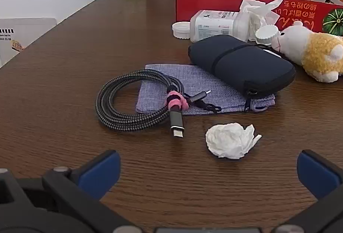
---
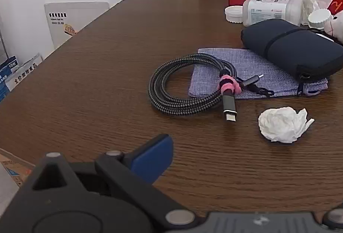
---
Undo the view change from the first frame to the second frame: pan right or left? Right.
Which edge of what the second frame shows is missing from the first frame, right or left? Left.
